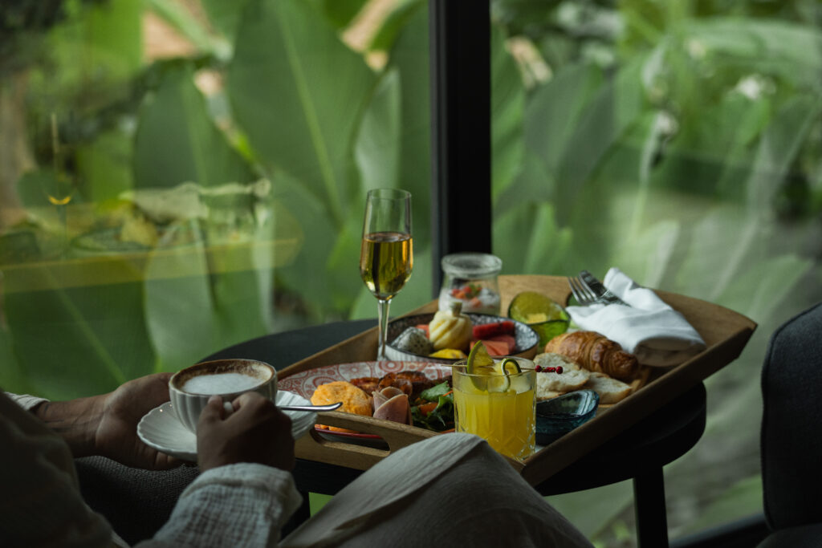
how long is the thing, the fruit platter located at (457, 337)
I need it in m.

close to 0.16 metres

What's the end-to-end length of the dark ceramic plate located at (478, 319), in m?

I make the dark ceramic plate located at (478, 319) about 0.17 metres.

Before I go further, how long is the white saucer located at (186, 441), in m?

It measures roughly 0.15 metres.

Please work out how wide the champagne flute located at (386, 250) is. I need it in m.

I'd say 0.06 metres.

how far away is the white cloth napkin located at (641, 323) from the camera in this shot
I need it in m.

Maybe 1.39 metres.

